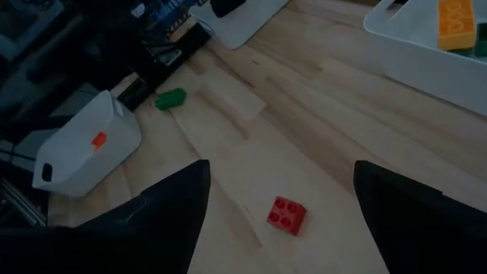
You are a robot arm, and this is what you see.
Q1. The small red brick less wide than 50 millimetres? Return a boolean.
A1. True

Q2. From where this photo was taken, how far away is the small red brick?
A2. ~297 millimetres.

